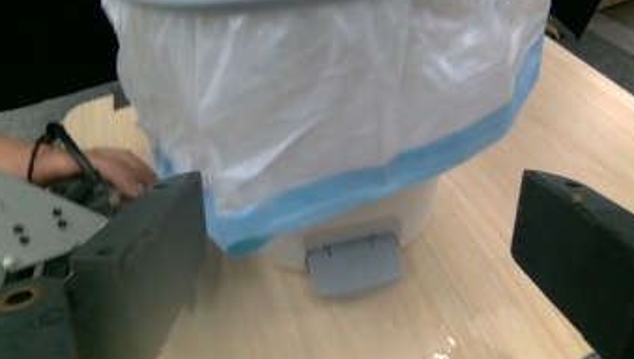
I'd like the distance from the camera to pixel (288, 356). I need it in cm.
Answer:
Depth: 30 cm.
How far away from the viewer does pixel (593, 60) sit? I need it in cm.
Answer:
Close to 145 cm.
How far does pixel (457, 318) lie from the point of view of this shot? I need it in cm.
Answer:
Somewhere near 30 cm.
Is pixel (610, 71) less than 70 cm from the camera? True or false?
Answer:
false
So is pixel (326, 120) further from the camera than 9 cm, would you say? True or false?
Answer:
true
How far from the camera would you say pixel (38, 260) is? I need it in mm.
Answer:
It's roughly 247 mm from the lens.
